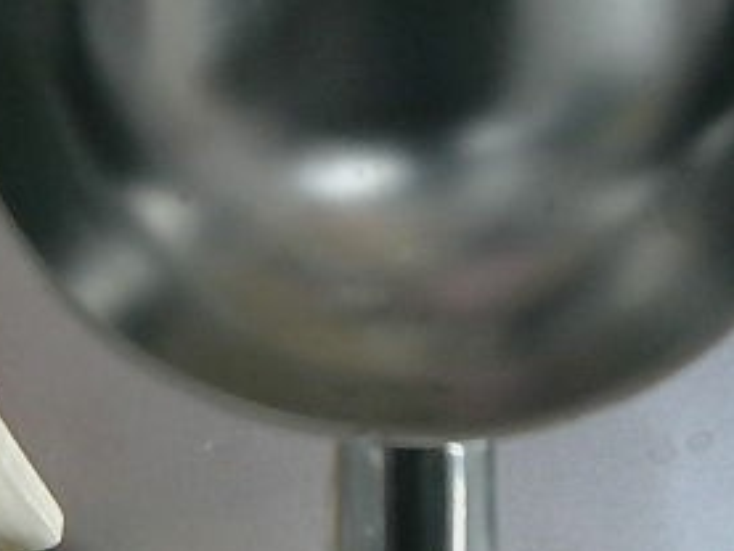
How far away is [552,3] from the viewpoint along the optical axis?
0.150 meters

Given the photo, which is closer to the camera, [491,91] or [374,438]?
[374,438]

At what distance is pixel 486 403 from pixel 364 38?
1.81 inches

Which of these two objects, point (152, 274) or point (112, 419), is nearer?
point (152, 274)

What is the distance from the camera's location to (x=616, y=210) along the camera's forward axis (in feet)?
0.496

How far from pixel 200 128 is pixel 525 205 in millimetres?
40

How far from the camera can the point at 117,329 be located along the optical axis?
144 mm

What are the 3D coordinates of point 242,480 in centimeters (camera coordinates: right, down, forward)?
(-4.9, 8.0, 48.3)

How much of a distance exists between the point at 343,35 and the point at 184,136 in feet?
0.075

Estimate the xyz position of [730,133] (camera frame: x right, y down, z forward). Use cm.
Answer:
(4.6, -1.8, 15.8)

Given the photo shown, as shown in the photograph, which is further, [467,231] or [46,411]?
[46,411]

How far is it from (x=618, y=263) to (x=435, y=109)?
0.029 meters

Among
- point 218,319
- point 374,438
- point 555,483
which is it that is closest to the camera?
point 374,438

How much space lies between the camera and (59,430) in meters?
0.452

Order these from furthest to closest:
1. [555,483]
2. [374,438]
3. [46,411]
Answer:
[555,483], [46,411], [374,438]

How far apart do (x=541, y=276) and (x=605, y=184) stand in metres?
0.014

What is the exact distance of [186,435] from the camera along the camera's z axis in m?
0.463

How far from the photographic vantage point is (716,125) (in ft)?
0.513

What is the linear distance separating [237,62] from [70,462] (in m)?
0.344

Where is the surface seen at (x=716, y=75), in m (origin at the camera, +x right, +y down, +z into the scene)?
(0.044, -0.025, 0.156)

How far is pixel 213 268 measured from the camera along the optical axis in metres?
0.145

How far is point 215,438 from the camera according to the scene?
1.531 ft

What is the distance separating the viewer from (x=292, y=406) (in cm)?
13.8
